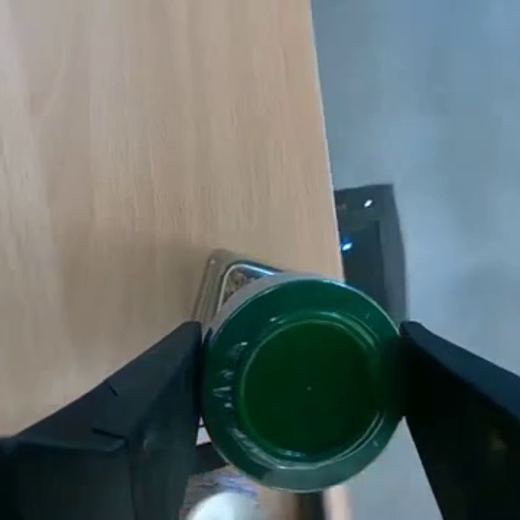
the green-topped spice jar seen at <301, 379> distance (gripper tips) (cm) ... 1.6
